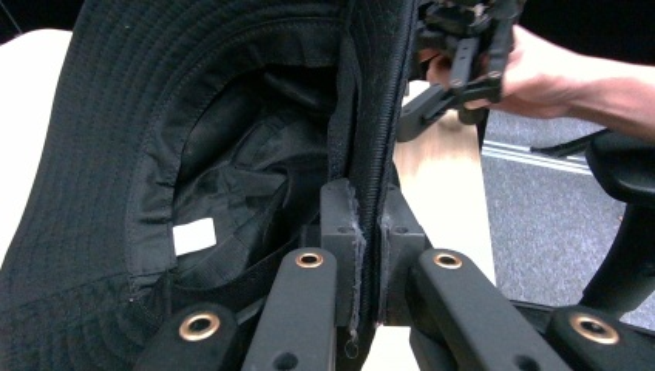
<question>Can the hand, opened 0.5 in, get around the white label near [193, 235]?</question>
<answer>No</answer>
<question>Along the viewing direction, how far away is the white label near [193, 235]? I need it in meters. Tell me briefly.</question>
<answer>Looking through the camera, the white label near [193, 235] is about 0.243 m away.</answer>
